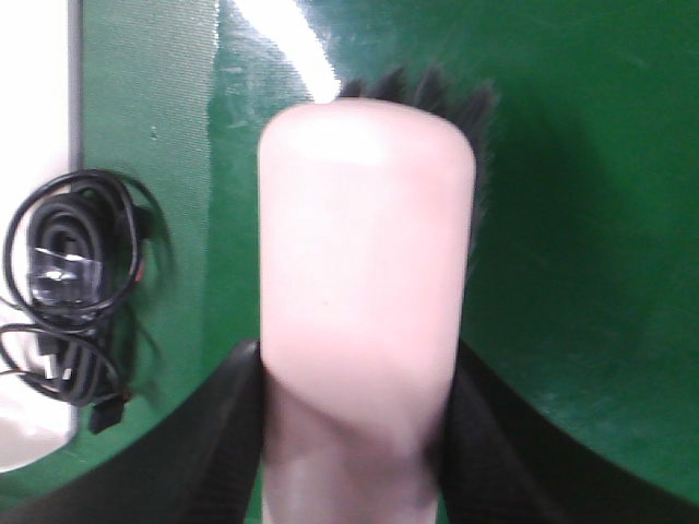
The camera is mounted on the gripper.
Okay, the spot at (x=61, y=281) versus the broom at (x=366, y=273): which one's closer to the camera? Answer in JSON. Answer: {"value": "broom at (x=366, y=273)"}
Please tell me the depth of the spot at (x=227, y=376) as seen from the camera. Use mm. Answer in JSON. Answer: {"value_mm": 97}
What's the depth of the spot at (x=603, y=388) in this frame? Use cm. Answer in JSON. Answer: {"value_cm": 21.6}
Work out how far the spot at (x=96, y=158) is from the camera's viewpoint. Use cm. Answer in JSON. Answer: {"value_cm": 23.4}
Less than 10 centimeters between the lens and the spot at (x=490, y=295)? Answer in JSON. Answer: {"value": false}
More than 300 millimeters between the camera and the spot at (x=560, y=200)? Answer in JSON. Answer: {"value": false}
